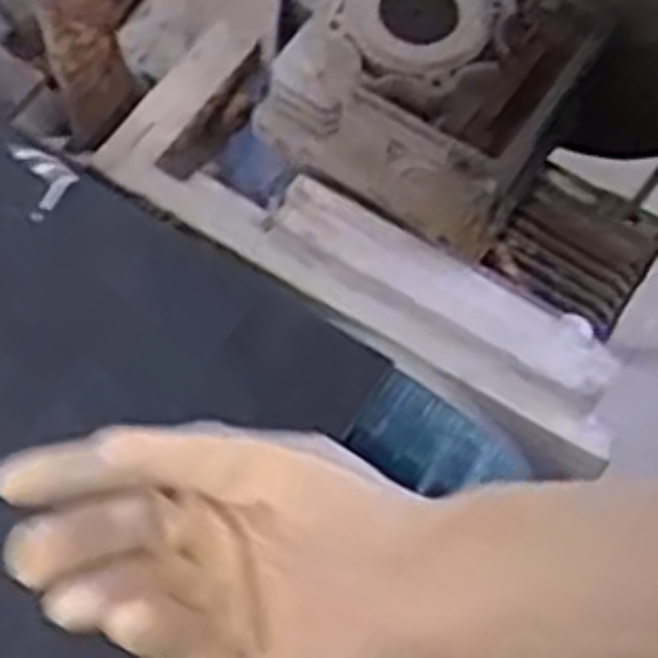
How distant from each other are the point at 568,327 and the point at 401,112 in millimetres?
157

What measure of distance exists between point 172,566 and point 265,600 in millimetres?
38

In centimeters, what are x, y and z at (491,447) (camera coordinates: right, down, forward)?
(8.1, 5.9, 64.1)

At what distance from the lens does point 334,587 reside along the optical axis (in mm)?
449

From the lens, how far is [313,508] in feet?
1.441

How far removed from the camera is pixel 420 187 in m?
0.653

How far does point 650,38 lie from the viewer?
665 mm

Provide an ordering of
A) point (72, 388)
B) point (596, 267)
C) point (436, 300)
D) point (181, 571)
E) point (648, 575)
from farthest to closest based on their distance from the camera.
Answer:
1. point (596, 267)
2. point (436, 300)
3. point (72, 388)
4. point (181, 571)
5. point (648, 575)

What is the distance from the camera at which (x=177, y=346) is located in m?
0.618

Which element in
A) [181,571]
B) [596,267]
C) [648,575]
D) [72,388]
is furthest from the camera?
[596,267]

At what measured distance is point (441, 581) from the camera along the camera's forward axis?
443 millimetres

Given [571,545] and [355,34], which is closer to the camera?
[571,545]

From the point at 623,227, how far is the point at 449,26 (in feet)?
0.650

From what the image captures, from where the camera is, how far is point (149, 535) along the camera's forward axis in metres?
0.468

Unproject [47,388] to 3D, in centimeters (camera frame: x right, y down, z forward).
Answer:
(-13.7, 2.9, 61.6)

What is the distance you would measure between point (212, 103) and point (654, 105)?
25.6cm

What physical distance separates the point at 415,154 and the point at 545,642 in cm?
27.5

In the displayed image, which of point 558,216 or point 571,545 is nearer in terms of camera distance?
point 571,545

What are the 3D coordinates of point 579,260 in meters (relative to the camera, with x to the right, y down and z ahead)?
(0.150, -0.041, 0.769)

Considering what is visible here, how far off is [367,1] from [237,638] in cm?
32.5

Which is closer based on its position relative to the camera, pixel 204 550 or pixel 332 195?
pixel 204 550

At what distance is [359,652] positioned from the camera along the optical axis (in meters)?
0.457

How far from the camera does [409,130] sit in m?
0.623
